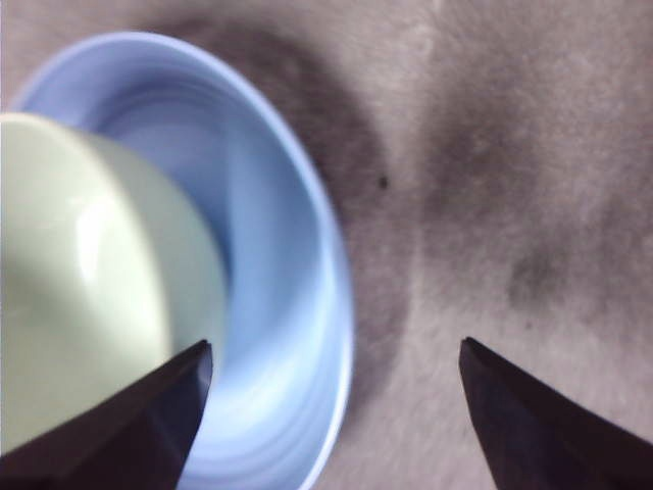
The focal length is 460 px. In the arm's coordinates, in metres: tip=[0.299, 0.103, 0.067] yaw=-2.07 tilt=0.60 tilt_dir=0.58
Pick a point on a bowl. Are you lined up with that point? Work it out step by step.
Bowl: at (114, 281)
Going straight down, the gripper lands at: (398, 320)
Error right in the image ≈ -0.121 m
Error up in the image ≈ 0.005 m
Image right, in the arm's axes = (cos(yaw), sin(yaw)) = (cos(-2.07), sin(-2.07)) = (-0.479, -0.878)
Image up, in the arm's axes = (-sin(yaw), cos(yaw)) = (0.878, -0.479)
Move = error right × image right + error up × image up = -0.121 × (-0.479, -0.878) + 0.005 × (0.878, -0.479) = (0.062, 0.104) m
New position = tip + move = (0.299, 0.103) + (0.062, 0.104) = (0.361, 0.207) m
Length of the move = √(0.062² + 0.104²) = 0.121 m
Lined up (within 0.02 m)? 0.121 ≥ 0.02, so no
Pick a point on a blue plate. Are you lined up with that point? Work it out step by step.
Blue plate: at (146, 91)
Going straight down, the gripper lands at: (398, 320)
Error right in the image ≈ -0.105 m
Error up in the image ≈ 0.084 m
Image right, in the arm's axes = (cos(yaw), sin(yaw)) = (cos(-2.07), sin(-2.07)) = (-0.479, -0.878)
Image up, in the arm's axes = (-sin(yaw), cos(yaw)) = (0.878, -0.479)
Move = error right × image right + error up × image up = -0.105 × (-0.479, -0.878) + 0.084 × (0.878, -0.479) = (0.124, 0.052) m
New position = tip + move = (0.299, 0.103) + (0.124, 0.052) = (0.423, 0.155) m
Length of the move = √(0.124² + 0.052²) = 0.134 m
Lined up (within 0.02 m)? 0.134 ≥ 0.02, so no
